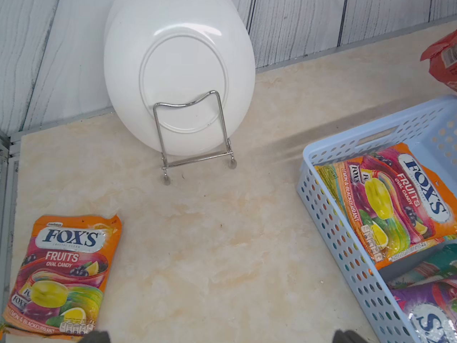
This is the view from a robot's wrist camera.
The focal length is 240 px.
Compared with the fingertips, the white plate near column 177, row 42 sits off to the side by 1.6 inches to the left.
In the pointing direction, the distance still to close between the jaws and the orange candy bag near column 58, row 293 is 6.4 inches.
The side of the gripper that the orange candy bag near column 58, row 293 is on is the left.
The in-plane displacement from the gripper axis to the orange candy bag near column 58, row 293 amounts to 7.9 inches to the left and 5.9 inches down.
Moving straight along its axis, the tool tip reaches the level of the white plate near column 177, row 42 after 10.4 inches.
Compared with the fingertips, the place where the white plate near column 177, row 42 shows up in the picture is higher.
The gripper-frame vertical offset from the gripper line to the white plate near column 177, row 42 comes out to 4.5 inches up.
